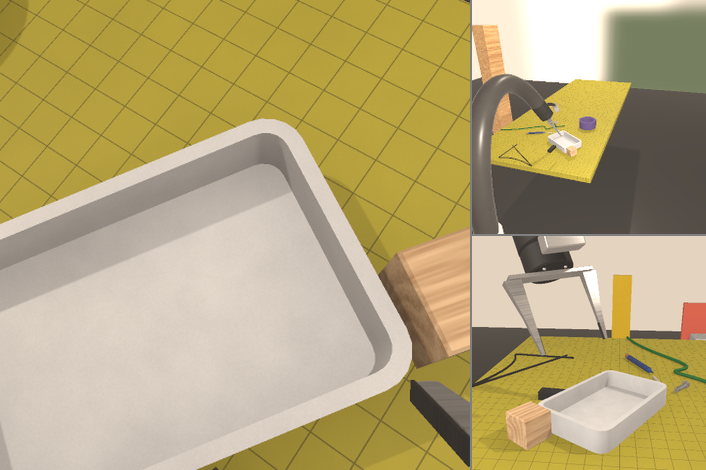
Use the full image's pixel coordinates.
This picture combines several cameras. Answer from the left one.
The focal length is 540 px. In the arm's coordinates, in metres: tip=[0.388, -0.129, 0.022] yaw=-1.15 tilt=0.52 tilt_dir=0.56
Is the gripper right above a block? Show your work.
Block: at (458, 290)
Where the gripper would land: (220, 412)
Error right in the image: about 0.086 m
Error up in the image: about 0.035 m
Image right, in the arm's axes = (cos(yaw), sin(yaw)) = (cos(-1.15), sin(-1.15)) = (0.408, -0.913)
Image up, in the arm's axes = (-sin(yaw), cos(yaw)) = (0.913, 0.408)
Move = error right * image right + error up * image up = 0.086 * (0.408, -0.913) + 0.035 * (0.913, 0.408) = (0.067, -0.064) m
Target = tip + move = (0.388, -0.129) + (0.067, -0.064) = (0.455, -0.193) m
Distance to move = sqrt(0.067^2 + (-0.064)^2) = 0.093 m
Lined up (within 0.02 m)? 0.093 >= 0.02, so no
